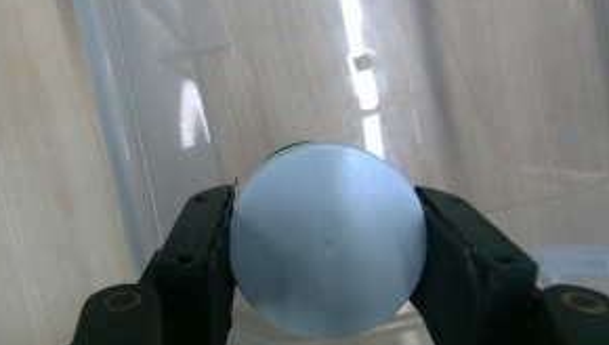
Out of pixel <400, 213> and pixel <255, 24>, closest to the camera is pixel <400, 213>.
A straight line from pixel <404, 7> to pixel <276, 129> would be 0.073 m long.
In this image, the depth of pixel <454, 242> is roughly 0.080 m.
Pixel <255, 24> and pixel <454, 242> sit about 0.140 m from each other.
